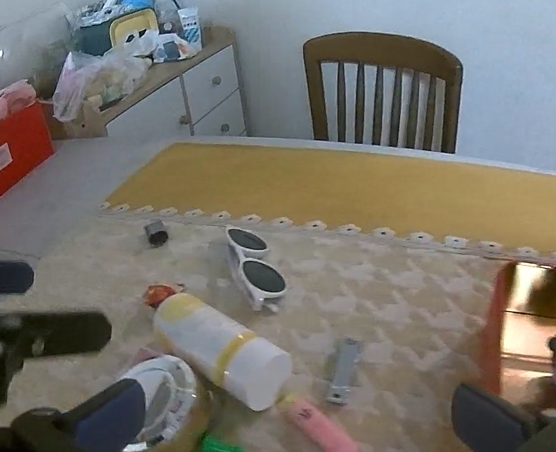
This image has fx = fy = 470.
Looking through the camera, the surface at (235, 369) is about 11.2 inches away.
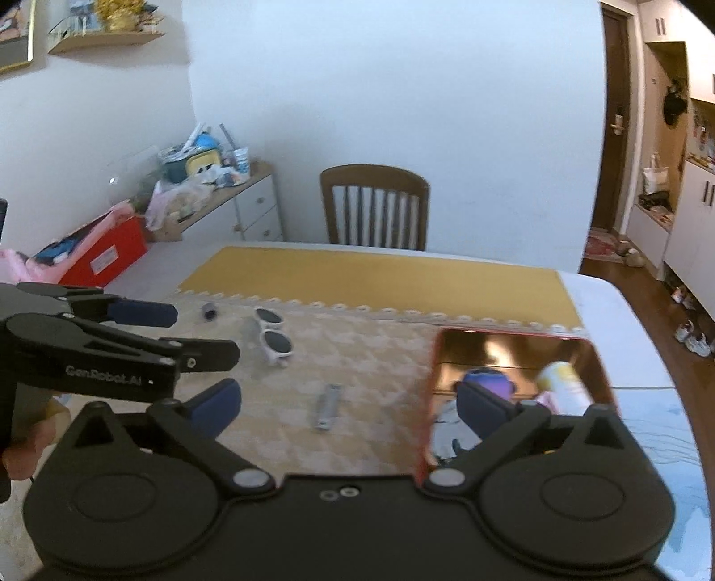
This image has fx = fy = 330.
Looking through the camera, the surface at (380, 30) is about 32.7 inches away.
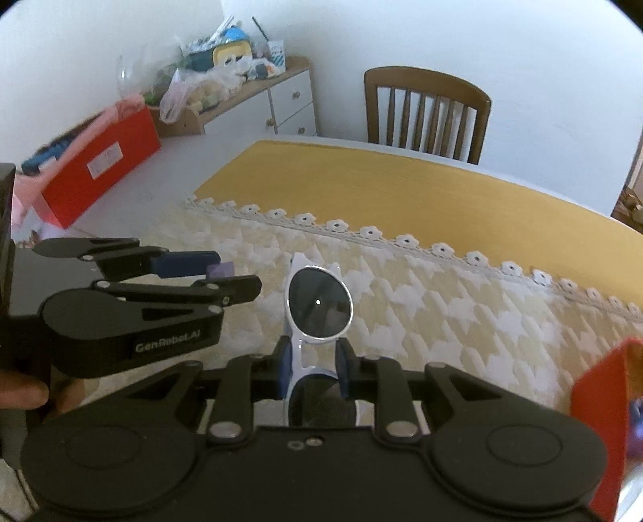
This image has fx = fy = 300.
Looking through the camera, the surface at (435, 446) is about 1.9 inches away.
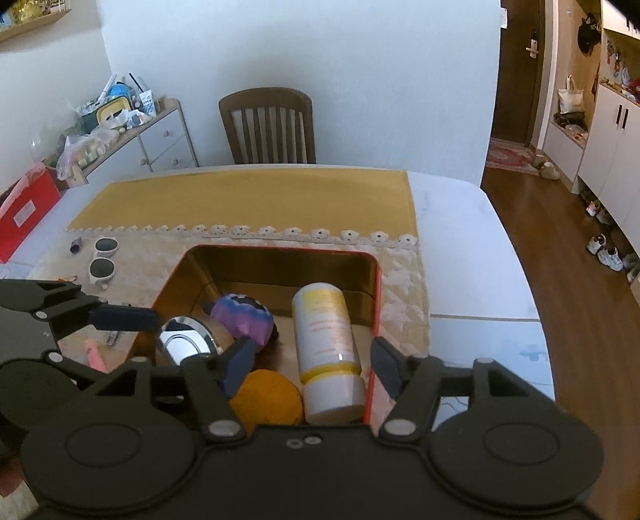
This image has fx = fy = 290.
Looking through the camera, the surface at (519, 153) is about 79.6 inches away.
